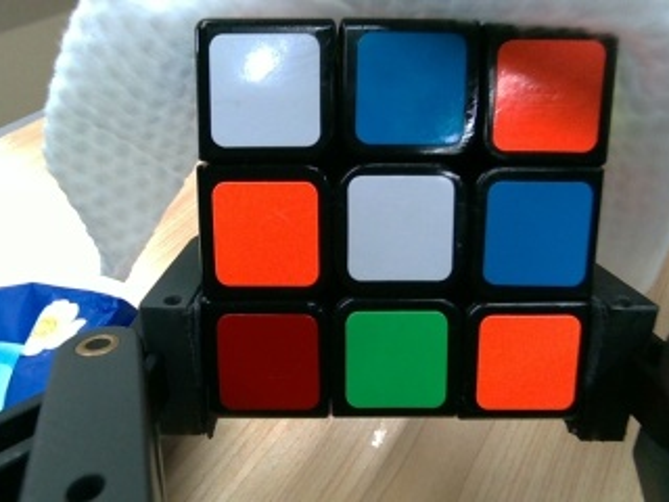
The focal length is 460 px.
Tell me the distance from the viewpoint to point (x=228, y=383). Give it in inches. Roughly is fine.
Somewhere near 3 inches.
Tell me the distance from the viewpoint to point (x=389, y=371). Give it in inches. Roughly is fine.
Somewhere near 3 inches.
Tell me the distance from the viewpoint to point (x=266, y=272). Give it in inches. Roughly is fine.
Somewhere near 3 inches.
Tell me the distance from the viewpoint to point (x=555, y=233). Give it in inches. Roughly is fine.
Somewhere near 3 inches.
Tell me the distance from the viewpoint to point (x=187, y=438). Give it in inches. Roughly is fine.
Somewhere near 7 inches.
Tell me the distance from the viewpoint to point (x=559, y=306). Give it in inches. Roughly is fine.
Somewhere near 3 inches.
